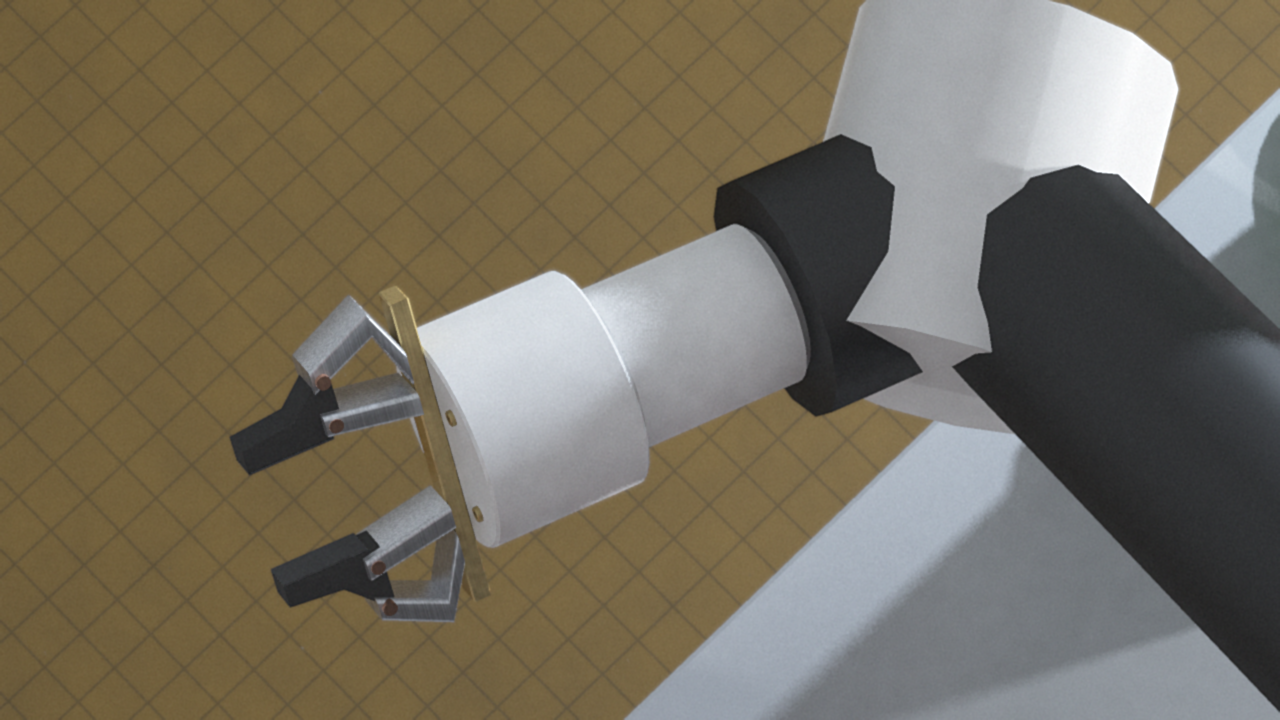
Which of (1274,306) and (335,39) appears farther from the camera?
(335,39)

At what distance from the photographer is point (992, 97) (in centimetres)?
134.2

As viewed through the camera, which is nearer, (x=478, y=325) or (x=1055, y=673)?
(x=478, y=325)

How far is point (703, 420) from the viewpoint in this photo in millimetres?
1350

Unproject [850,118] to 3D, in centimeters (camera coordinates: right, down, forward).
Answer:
(6.3, -7.3, 136.7)

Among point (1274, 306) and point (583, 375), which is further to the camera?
point (1274, 306)

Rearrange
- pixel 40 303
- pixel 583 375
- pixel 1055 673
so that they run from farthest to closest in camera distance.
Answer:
pixel 40 303 > pixel 1055 673 > pixel 583 375

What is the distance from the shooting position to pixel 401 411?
4.319ft

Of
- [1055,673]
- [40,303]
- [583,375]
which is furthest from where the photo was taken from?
[40,303]

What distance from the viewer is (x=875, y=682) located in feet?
5.498

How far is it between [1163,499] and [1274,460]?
35mm

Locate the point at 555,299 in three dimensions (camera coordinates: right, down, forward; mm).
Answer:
(-25, -18, 1326)

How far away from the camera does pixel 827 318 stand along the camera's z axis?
4.370 ft

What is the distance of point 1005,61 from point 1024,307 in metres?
0.079

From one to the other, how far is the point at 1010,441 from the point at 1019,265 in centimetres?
38.3

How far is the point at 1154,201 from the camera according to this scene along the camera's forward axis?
2585 mm

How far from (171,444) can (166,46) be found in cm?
23.5

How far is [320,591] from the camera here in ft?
4.374

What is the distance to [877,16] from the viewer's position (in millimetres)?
1375

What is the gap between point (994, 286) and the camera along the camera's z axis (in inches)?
52.14

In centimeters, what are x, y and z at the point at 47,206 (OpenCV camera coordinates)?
(-33.7, -8.7, 258.5)

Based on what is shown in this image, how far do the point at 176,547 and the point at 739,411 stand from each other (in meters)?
0.324

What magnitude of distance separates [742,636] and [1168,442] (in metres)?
0.431
